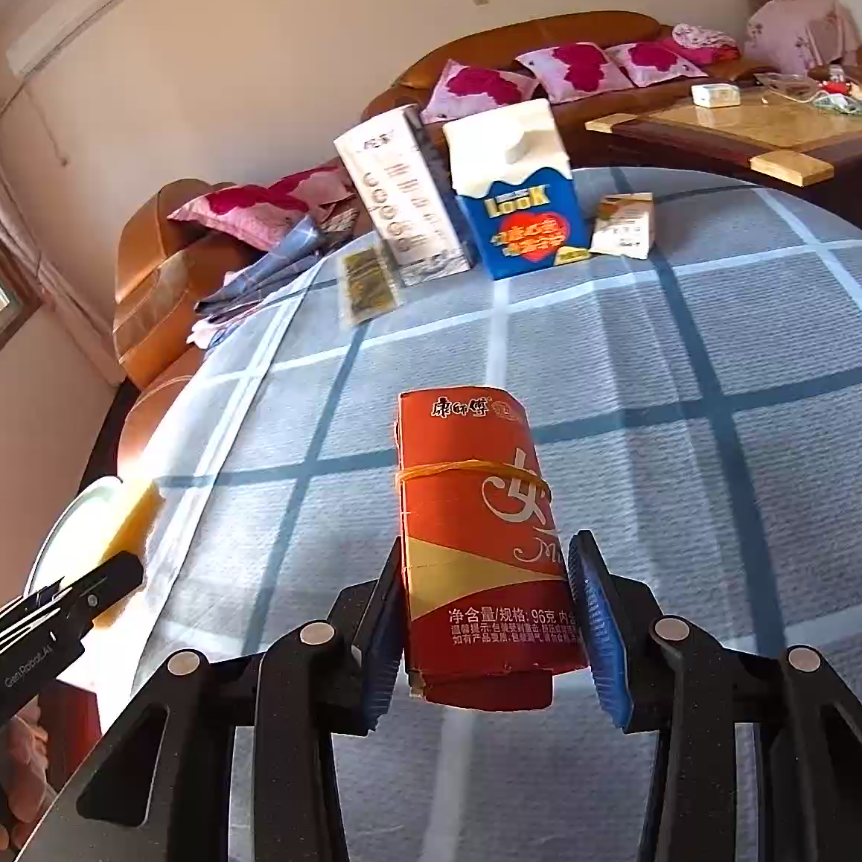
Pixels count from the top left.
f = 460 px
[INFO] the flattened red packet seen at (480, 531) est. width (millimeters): 38
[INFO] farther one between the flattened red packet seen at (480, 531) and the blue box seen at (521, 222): blue box
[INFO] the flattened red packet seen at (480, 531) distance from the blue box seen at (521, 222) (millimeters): 233
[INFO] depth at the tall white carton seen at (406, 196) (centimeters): 28.6
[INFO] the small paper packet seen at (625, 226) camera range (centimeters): 27.0
